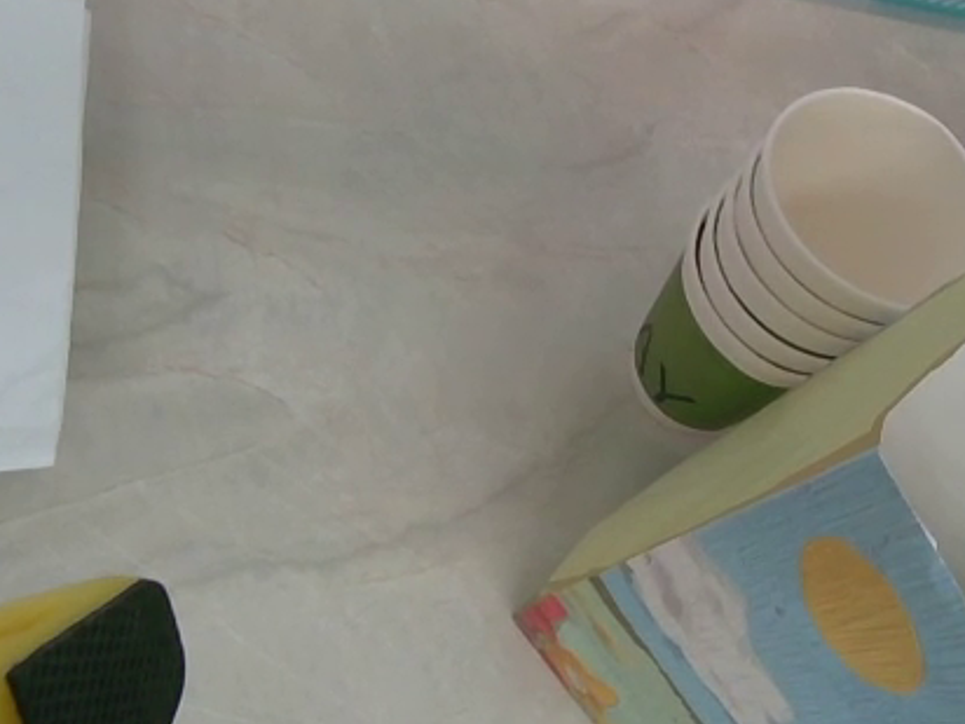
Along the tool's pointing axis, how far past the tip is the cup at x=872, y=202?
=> 25.4 centimeters
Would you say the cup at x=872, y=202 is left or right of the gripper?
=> right
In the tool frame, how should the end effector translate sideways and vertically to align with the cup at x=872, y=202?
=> right 9.4 centimeters, then down 5.4 centimeters
